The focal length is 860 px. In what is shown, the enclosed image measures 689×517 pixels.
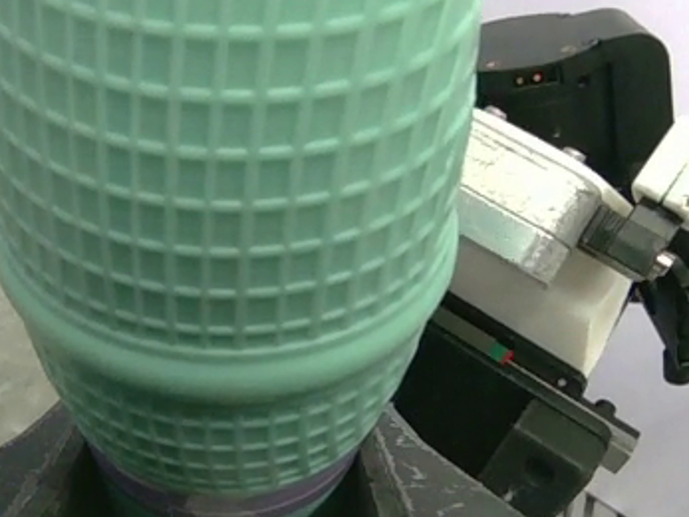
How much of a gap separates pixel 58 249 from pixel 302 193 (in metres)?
0.02

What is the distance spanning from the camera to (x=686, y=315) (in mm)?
277

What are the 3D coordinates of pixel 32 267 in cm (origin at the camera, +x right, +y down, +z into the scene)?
(-2.6, 0.1, 6.9)

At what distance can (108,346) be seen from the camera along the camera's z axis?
0.07 meters

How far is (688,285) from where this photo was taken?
0.28 m

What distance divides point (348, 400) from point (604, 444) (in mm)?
148

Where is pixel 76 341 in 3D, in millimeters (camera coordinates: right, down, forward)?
(-23, 7, 71)

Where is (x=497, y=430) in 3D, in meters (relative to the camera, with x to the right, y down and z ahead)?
(0.039, 0.045, 0.225)

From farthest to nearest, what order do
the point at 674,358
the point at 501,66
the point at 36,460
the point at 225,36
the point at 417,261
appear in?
1. the point at 674,358
2. the point at 501,66
3. the point at 36,460
4. the point at 417,261
5. the point at 225,36

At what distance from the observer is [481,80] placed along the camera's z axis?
0.841 feet

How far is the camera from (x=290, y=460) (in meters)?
0.09

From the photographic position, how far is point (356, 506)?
0.10 meters

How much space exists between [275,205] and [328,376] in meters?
0.02

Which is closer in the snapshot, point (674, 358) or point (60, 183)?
point (60, 183)

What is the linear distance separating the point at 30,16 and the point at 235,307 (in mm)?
26

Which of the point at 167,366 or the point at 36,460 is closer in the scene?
the point at 167,366

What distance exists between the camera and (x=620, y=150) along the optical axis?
277 mm

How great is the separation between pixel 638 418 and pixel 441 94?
0.71 metres

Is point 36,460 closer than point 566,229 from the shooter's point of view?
Yes

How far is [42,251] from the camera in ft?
0.22

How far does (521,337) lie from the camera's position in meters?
0.23

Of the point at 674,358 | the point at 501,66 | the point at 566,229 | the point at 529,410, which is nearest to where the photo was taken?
the point at 566,229
